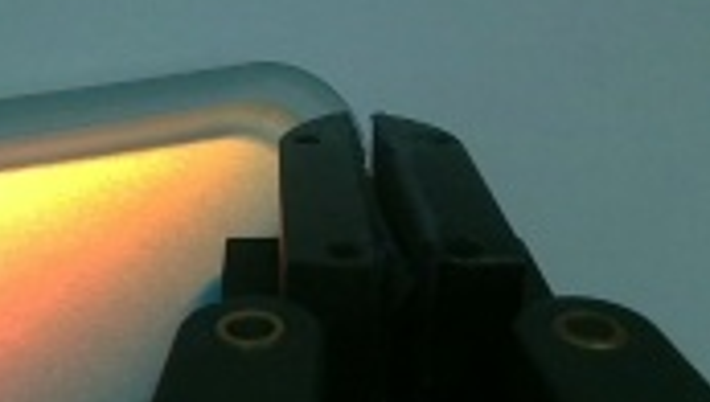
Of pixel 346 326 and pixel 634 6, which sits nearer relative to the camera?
pixel 346 326

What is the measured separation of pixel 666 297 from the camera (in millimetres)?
148

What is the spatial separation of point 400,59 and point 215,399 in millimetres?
88

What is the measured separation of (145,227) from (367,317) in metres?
0.04

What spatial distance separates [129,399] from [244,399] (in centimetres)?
4.4

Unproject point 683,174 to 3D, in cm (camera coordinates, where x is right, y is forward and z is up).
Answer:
(5.7, 16.1, 0.5)

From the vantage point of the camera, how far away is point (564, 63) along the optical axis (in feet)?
0.52

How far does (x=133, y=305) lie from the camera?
10.8cm

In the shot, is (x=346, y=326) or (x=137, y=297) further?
(x=137, y=297)

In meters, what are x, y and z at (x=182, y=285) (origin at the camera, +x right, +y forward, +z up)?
(-0.022, 0.112, -0.011)

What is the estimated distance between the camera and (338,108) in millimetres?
133

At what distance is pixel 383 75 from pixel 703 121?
0.07 metres

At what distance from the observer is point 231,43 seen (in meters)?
0.13

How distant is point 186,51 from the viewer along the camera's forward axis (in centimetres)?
12.5

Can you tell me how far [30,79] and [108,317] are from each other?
0.03 meters

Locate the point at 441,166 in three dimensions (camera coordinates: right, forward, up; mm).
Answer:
(9, 96, 4)

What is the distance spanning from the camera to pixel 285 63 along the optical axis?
5.19 inches

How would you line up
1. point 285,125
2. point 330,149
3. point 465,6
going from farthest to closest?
point 465,6
point 285,125
point 330,149

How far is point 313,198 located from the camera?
0.09 m

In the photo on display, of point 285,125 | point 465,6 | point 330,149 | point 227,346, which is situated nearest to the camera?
point 227,346

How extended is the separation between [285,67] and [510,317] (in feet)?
0.21

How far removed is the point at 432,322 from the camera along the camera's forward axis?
0.261 ft

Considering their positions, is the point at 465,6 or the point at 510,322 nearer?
the point at 510,322
